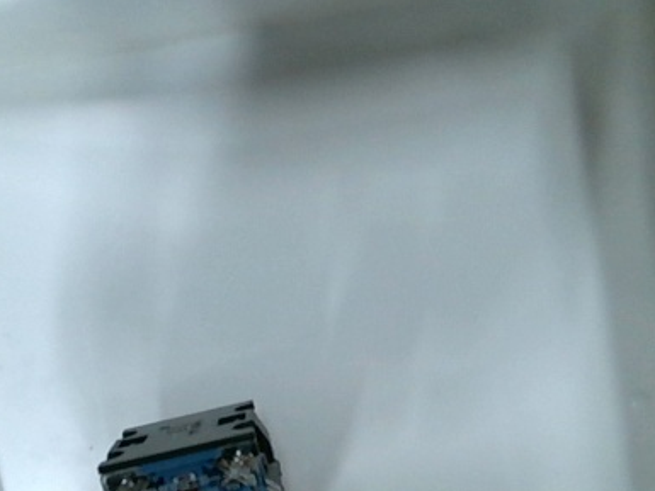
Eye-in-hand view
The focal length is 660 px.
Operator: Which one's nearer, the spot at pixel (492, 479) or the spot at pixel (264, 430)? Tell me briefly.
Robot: It's the spot at pixel (264, 430).
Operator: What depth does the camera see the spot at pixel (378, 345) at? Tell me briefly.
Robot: About 195 mm from the camera.
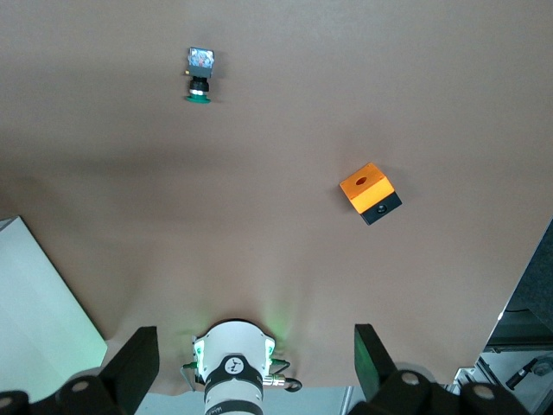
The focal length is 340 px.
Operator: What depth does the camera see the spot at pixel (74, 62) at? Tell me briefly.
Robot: About 502 mm from the camera.
